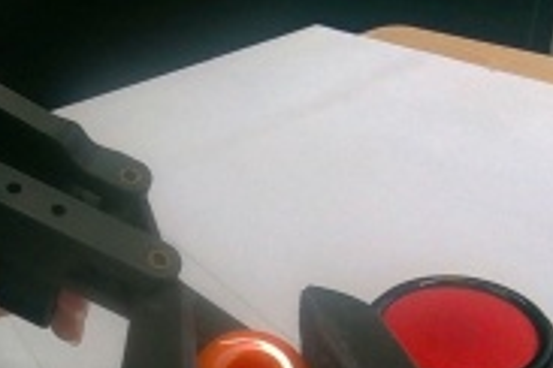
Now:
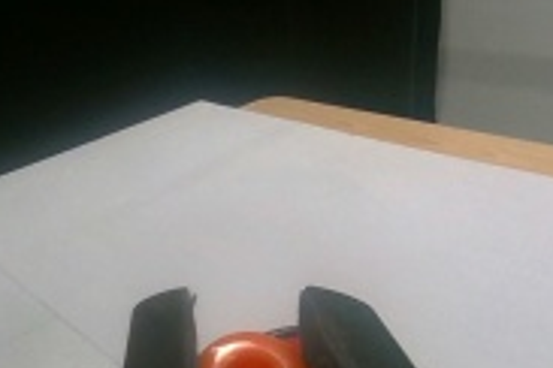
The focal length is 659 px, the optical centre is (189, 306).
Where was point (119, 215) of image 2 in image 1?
[237, 141]
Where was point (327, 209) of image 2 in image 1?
[469, 148]
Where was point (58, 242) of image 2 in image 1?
[175, 166]
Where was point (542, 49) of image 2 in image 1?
out of view
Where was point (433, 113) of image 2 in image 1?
out of view
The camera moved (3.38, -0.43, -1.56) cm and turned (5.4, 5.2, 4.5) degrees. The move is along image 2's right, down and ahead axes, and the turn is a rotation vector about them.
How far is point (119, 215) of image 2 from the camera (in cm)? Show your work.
In image 1: (237, 141)
Lens distortion: small
Corrected for the turn = (237, 141) rotated by (-5.4, -5.2, -4.5) degrees = (166, 205)
Disparity in x = 166 − 119 = 47 px
Pixels from centre = 166 − 189 = -23 px
Depth = (focal length × move right − pixels from centre × move ahead) / disparity = (659 × 3.38 − (-23) × (-1.56)) / 47 = (2227.42 − 35.88) / 47 = 2191.54 / 47 = 46.6 cm
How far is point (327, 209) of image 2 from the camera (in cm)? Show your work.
In image 1: (469, 148)
Lens distortion: small
Corrected for the turn = (469, 148) rotated by (-5.4, -5.2, -4.5) degrees = (386, 198)
Disparity in x = 386 − 327 = 59 px
Pixels from centre = 386 − 189 = 197 px
Depth = (focal length × move right − pixels from centre × move ahead) / disparity = (659 × 3.38 − 197 × (-1.56)) / 59 = (2227.42 − (-307.32)) / 59 = 2534.74 / 59 = 43.0 cm
